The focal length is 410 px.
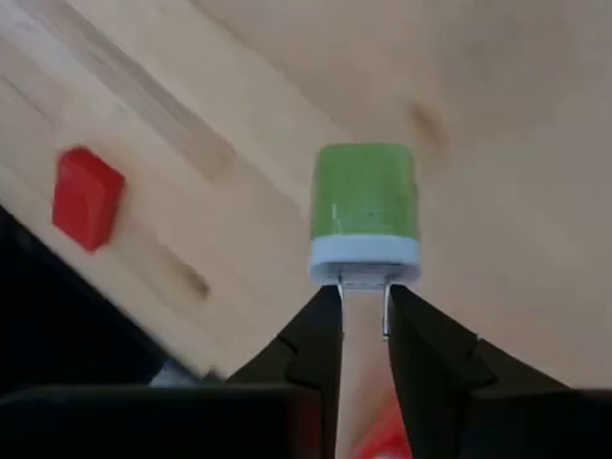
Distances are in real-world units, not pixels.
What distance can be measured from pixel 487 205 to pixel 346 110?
0.07m

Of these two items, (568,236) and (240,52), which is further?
(240,52)

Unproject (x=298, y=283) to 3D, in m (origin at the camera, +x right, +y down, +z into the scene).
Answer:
(-0.004, 0.030, 0.233)

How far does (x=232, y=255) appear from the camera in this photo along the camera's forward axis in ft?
0.80

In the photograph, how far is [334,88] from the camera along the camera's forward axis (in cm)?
17.2

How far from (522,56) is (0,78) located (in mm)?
281

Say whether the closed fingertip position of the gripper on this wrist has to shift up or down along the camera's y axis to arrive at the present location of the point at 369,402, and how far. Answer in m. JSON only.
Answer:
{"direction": "down", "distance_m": 0.089}

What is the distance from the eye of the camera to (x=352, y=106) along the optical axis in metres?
0.17

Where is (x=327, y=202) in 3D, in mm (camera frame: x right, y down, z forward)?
(6, -7, 108)

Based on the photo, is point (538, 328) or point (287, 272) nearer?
point (538, 328)

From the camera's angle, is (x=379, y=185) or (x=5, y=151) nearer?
(x=379, y=185)

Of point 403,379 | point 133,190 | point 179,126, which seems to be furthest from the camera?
point 133,190

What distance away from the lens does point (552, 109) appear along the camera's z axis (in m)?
0.14

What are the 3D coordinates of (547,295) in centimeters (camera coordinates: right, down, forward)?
(10.6, 2.9, 17.6)

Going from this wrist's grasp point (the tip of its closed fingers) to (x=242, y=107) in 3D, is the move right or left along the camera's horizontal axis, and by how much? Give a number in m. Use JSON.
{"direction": "left", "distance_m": 0.044}

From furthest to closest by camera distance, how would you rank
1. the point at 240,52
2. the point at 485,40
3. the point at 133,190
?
the point at 133,190 > the point at 240,52 > the point at 485,40

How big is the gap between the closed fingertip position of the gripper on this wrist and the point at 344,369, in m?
0.16

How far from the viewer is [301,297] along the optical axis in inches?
9.36

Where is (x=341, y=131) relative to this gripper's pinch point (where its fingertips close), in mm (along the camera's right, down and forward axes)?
(1, -62, 71)

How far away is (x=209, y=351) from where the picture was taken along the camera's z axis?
30.1 cm

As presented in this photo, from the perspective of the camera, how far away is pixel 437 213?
7.07 inches

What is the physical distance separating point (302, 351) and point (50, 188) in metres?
0.28

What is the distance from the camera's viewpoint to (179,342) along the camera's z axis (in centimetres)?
31.1

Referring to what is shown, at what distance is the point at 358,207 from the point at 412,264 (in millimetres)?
19

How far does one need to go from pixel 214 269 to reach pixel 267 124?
0.341ft

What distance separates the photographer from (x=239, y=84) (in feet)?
0.62
